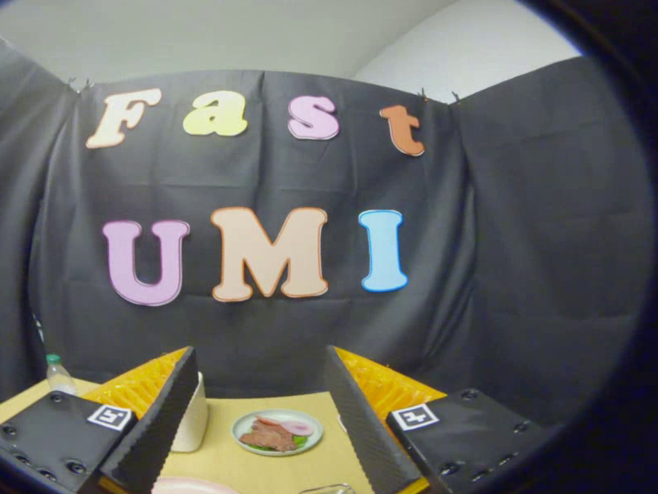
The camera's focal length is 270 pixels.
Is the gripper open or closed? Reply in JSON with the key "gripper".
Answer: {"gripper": "open"}
Can you tell how far point (475,265) is from the camera (millimeters)? A rough figure will do.
Answer: 933 millimetres
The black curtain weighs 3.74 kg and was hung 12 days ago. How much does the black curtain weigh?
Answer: 3.74 kg
Is the gap between the camera and point (442,218) smaller than 500 millimetres? Return a boolean.
Answer: False
I need to know which of the spot near (193,423) and point (427,294) is farther from the camera.
Answer: Point (427,294)
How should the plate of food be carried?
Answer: Keep it level so nothing slides off.
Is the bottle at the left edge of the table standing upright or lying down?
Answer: The bottle is standing upright.
